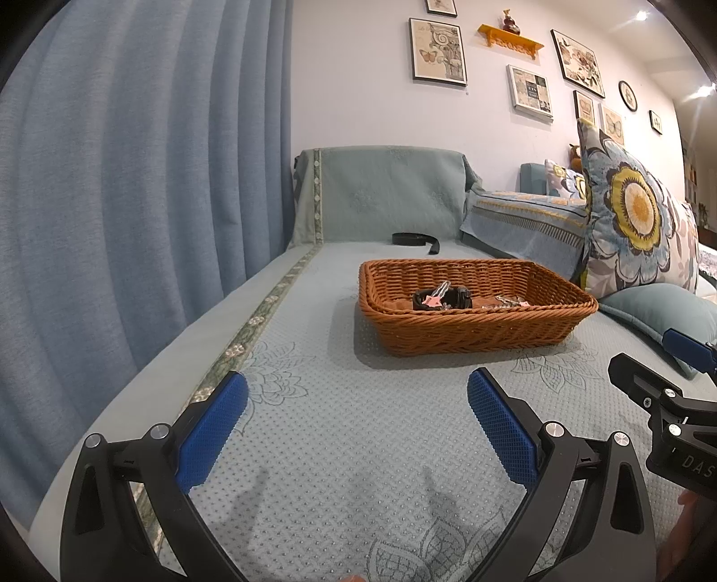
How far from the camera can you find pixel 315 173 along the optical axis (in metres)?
1.138

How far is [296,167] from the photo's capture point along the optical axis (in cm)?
119.1

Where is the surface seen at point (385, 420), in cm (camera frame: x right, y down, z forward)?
(2.1, 9.6, 19.8)

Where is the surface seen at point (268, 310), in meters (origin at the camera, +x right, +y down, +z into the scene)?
(-0.141, 0.023, 0.417)

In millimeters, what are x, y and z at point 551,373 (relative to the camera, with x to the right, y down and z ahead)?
(199, 80, 224)

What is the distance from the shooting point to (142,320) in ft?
1.204

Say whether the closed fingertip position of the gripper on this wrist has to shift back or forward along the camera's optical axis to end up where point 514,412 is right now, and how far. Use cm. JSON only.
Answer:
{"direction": "back", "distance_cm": 6.0}

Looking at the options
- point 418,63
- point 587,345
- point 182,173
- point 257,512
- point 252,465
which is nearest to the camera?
point 257,512

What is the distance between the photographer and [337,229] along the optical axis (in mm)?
1154

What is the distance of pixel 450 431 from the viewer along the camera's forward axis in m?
0.181

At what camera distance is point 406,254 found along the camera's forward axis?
831 mm

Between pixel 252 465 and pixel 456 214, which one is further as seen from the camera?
pixel 456 214

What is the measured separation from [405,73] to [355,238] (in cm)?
96.7

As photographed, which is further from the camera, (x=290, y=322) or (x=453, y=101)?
(x=453, y=101)

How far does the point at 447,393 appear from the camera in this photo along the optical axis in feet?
0.726

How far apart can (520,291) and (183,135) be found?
0.735 m

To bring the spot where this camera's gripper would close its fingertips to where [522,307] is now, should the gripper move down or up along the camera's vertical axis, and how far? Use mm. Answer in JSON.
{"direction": "up", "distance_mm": 23}

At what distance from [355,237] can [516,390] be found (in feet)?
3.325

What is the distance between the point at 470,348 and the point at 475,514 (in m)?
0.187

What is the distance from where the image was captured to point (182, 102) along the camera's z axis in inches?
15.79

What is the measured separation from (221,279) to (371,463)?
672mm

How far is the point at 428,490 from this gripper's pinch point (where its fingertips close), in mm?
96

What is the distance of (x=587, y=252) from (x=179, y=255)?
86.4 cm

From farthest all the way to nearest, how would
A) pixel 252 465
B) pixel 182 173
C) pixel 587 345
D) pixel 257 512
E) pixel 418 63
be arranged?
pixel 418 63
pixel 182 173
pixel 587 345
pixel 252 465
pixel 257 512

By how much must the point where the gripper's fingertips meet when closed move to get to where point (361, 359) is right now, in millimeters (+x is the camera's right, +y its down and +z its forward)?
(4, 31, 150)

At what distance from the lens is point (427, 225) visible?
3.764 ft
